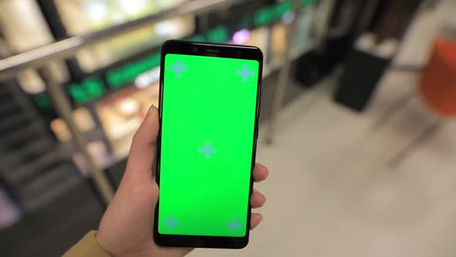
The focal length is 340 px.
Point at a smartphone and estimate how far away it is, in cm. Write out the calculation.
Pixel: (206, 144)
Edge pixels: (200, 246), (212, 43)
Span in the image = sqrt((212 - 200)^2 + (246 - 43)^2) = 203 px
Physical span ≈ 15.6 cm
Depth = focal length * physical span / span in the image = 340 * 15.6 / 203 = 26.1 cm
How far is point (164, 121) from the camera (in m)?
0.250
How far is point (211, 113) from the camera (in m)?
0.253
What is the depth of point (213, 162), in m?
0.263
